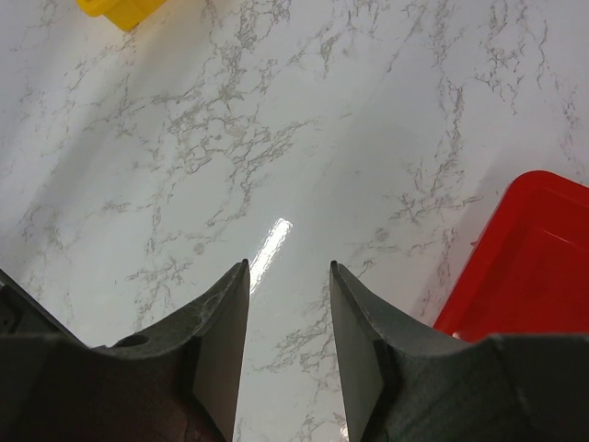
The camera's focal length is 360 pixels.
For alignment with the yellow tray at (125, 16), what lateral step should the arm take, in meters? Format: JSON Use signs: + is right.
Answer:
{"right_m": -0.200}
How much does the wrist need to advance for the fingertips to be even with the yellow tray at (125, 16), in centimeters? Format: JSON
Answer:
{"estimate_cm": 39.5}
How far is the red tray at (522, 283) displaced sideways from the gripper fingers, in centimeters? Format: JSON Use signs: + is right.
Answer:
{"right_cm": 20.2}
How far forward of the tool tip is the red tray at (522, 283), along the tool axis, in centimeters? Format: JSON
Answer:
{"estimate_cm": 7.8}
